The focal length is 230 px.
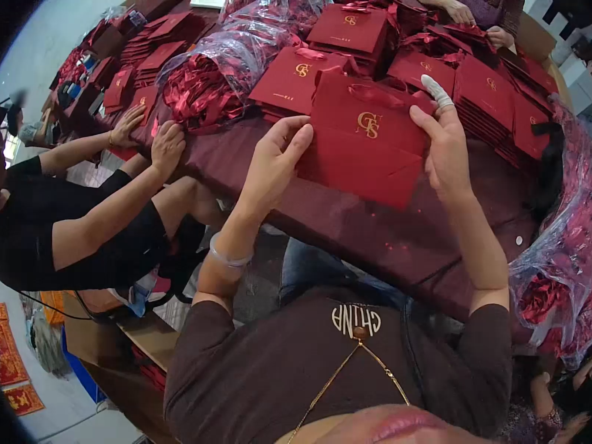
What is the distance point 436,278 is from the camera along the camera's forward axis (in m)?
0.36

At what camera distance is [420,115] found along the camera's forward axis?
205 millimetres

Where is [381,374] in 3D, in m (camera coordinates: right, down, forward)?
(0.081, 0.148, 0.171)

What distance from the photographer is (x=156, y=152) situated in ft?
1.44

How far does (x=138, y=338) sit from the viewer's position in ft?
1.95

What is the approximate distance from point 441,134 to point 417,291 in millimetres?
295

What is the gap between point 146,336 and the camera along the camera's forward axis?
0.61 m

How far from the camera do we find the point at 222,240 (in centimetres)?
29.2

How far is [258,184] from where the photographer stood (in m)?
0.25

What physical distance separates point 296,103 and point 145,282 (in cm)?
74.5

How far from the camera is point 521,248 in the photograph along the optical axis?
31.4 centimetres

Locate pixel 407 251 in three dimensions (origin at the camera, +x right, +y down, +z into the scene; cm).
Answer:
(19.5, 5.2, 36.4)

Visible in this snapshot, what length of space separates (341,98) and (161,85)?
1.752 ft

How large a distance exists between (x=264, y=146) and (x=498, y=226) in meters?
0.49

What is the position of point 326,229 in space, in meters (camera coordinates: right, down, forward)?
(0.055, 0.013, 0.403)

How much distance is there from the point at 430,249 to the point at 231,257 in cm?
33.3

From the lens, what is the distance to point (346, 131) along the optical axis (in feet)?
0.83
